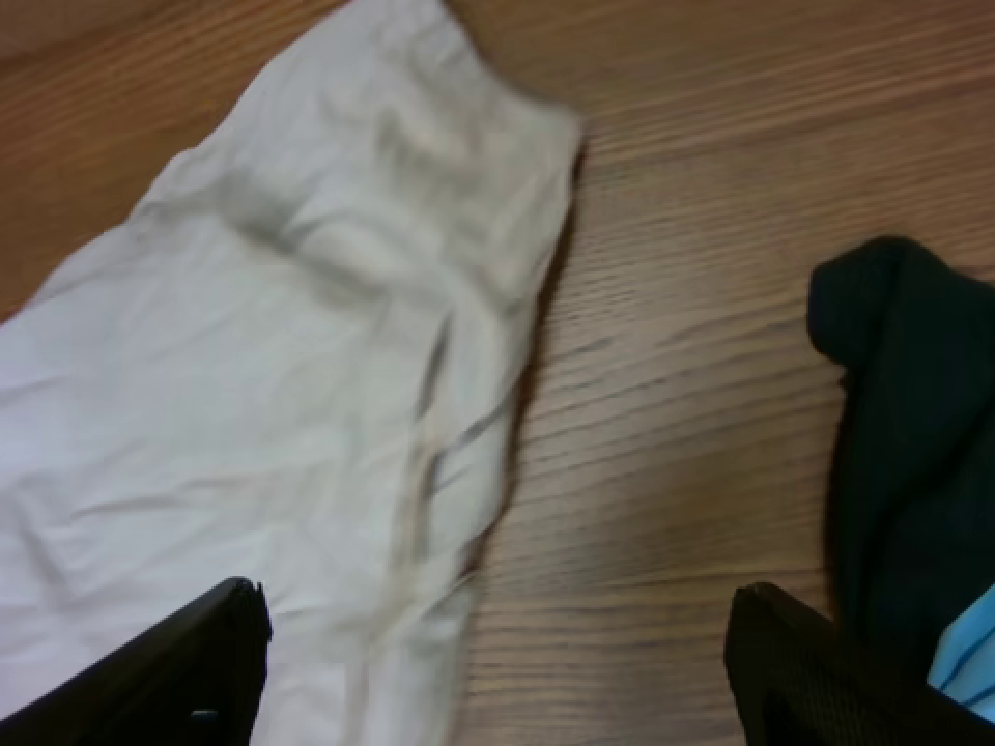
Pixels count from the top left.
Input: How far away along the pointing direction is the shorts @ (253, 415) from the gripper fingertips?
(A) 11.5cm (B) 24.4cm
Output: B
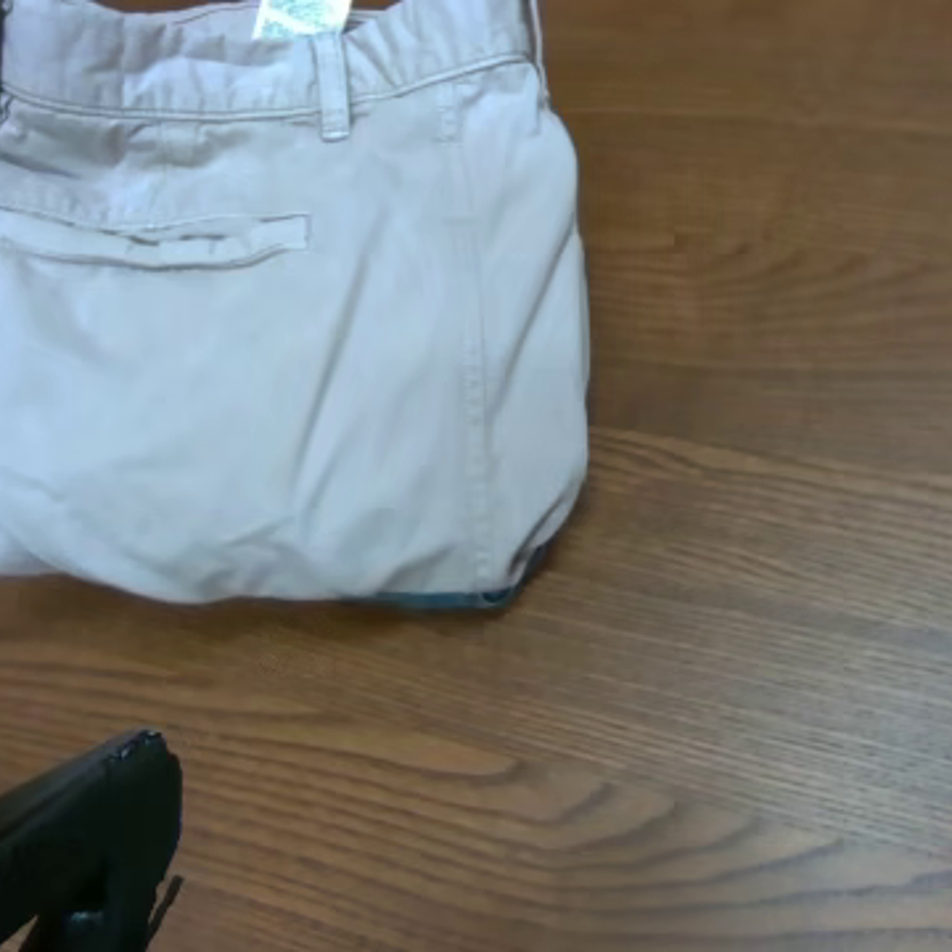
Input: How far away along the pointing direction is the trousers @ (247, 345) from the gripper fingertips?
(A) 40.9cm (B) 14.4cm (C) 24.3cm (D) 68.8cm
Output: C
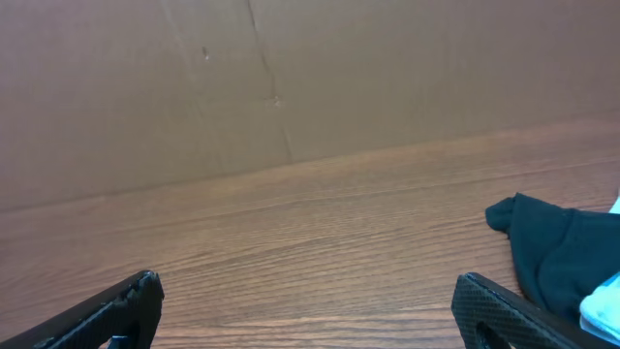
Input: How far away along the pointing direction is the crumpled black garment @ (557, 257) from the gripper fingertips?
(A) 14.0cm (B) 20.9cm
Output: A
